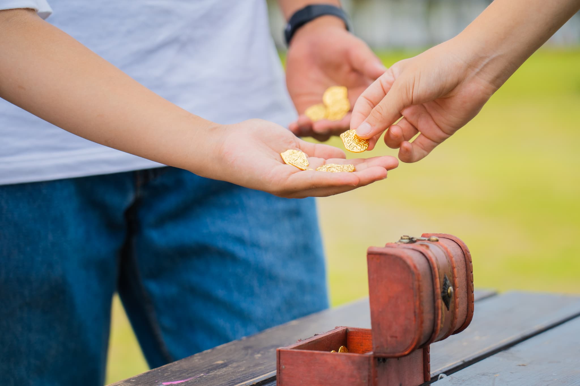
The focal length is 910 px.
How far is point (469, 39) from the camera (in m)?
0.789
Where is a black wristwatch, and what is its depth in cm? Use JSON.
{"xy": [311, 16], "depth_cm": 103.7}
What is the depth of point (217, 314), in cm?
95.2
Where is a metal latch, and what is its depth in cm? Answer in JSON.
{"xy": [416, 239], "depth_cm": 71.3}
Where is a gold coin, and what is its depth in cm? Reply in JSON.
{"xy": [336, 168], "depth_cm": 79.6}
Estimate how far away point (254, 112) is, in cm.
96.2
